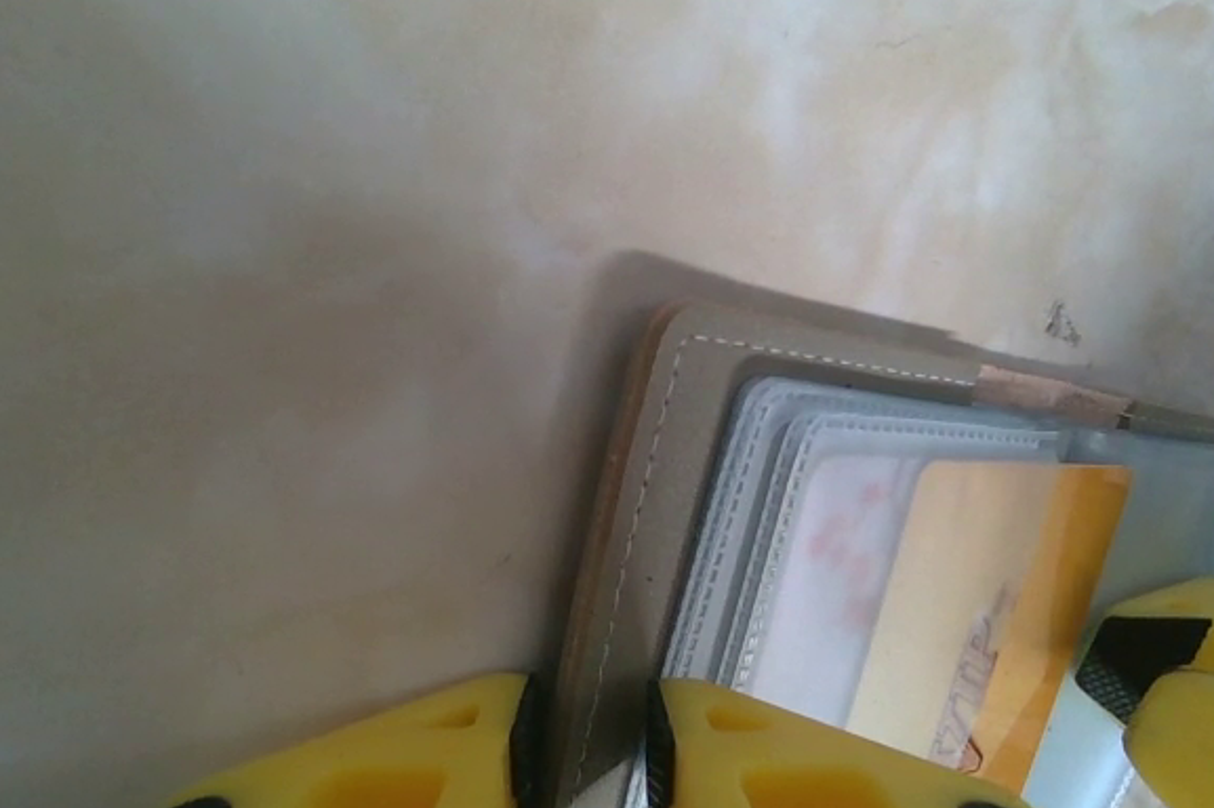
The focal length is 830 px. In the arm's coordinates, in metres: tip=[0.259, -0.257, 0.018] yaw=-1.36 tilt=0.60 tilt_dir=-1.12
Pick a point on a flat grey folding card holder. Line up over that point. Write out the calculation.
Flat grey folding card holder: pixel (665, 449)
Going straight down, the gripper lands at: (594, 715)
Error right in the image ≈ 0.008 m
Error up in the image ≈ 0.030 m
Image right, in the arm's axes = (cos(yaw), sin(yaw)) = (cos(-1.36), sin(-1.36)) = (0.209, -0.978)
Image up, in the arm's axes = (-sin(yaw), cos(yaw)) = (0.978, 0.209)
Move = error right · image right + error up · image up = 0.008 · (0.209, -0.978) + 0.030 · (0.978, 0.209) = (0.031, -0.002) m
New position = tip + move = (0.259, -0.257) + (0.031, -0.002) = (0.290, -0.259) m
Length of the move = √(0.031² + (-0.002)²) = 0.031 m
Lined up before the move (within 0.02 m)? 0.031 ≥ 0.02, so no
